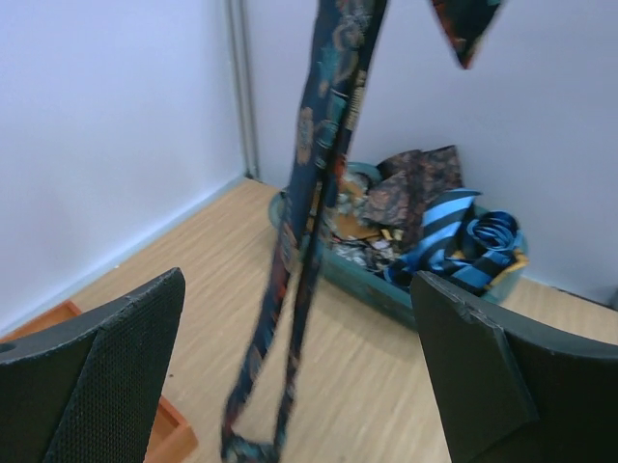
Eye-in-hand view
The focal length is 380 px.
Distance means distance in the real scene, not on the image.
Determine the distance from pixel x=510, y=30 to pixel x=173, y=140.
54.2 cm
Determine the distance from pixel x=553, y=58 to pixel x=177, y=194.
62.9 cm
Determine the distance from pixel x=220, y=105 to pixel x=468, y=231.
51.3 cm
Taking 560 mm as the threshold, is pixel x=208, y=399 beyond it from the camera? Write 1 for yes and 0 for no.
0
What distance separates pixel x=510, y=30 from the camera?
48.0 cm
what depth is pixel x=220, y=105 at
73.8 cm
